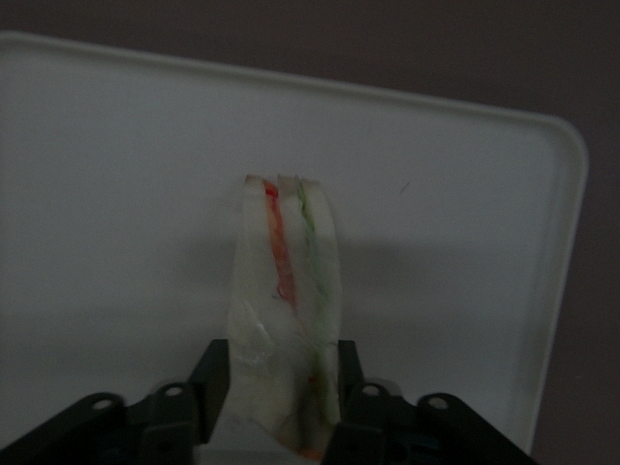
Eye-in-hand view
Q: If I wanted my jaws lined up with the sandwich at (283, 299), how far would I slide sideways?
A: Relative to the jaws, the side-to-side position of the sandwich at (283, 299) is 0.002 metres to the left.
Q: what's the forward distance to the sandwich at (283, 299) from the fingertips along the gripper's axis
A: Measured along the approach axis, the fingertips are short of the sandwich at (283, 299) by 0.021 metres.
